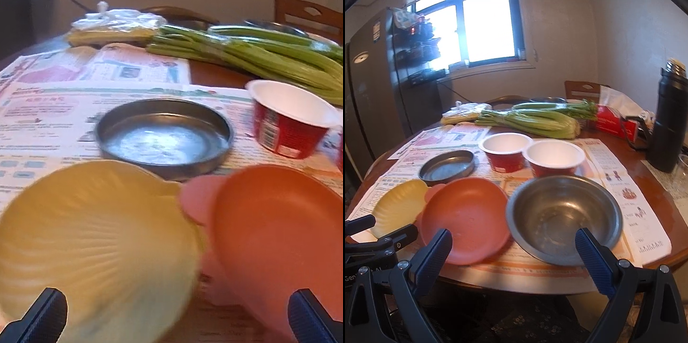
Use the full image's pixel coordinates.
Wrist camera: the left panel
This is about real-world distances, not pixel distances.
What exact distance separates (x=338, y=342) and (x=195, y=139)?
0.839 ft

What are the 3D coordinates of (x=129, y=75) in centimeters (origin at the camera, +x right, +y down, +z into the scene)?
(-6.7, -15.6, 45.0)

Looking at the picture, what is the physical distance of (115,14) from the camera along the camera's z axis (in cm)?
59.4

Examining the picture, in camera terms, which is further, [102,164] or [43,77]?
[43,77]

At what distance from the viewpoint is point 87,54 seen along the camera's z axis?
20.58 inches

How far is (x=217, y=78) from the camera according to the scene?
45.8cm

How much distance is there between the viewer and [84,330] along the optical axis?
0.486 ft

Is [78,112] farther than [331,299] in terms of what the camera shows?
Yes

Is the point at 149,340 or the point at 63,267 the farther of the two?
the point at 63,267

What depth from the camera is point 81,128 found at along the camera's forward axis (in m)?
0.320

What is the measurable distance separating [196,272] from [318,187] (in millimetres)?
130

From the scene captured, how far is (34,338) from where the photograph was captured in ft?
0.244

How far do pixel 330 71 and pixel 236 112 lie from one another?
203 mm

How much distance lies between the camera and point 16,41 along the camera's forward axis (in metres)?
1.069

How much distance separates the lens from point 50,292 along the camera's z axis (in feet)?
0.320

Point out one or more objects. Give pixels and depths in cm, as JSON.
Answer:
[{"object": "orange plate", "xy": [299, 246], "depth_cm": 19.8}, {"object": "yellow shell-shaped plate", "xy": [92, 255], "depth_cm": 19.0}, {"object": "flat steel dish", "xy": [165, 135], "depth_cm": 30.9}, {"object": "pink plate", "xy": [198, 199], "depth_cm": 19.6}]

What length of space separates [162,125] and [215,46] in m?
0.251

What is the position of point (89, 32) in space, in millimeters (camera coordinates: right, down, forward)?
(-170, -295, 543)
